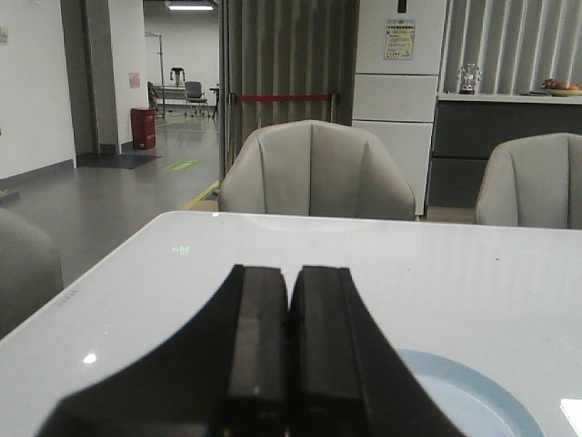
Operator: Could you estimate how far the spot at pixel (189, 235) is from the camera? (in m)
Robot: 0.806 metres
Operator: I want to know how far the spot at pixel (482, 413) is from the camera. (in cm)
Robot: 39.0 centimetres
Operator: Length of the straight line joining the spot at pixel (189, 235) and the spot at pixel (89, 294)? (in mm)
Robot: 247 millimetres
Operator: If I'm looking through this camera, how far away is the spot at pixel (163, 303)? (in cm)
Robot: 55.9 centimetres
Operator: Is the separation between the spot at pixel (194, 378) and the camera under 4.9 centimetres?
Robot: no
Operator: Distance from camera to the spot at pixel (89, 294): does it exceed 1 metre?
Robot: no
